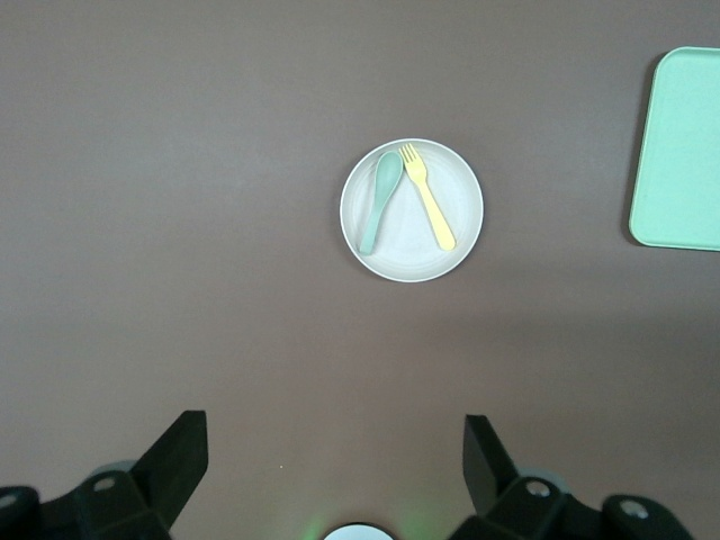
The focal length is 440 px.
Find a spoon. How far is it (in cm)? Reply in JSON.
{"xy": [388, 171], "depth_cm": 60.5}
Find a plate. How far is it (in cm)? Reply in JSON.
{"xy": [408, 255], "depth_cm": 63.6}
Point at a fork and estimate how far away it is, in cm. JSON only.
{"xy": [416, 168], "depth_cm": 61.1}
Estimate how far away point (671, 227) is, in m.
0.62
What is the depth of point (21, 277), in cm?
66.1
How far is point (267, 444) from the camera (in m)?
0.69
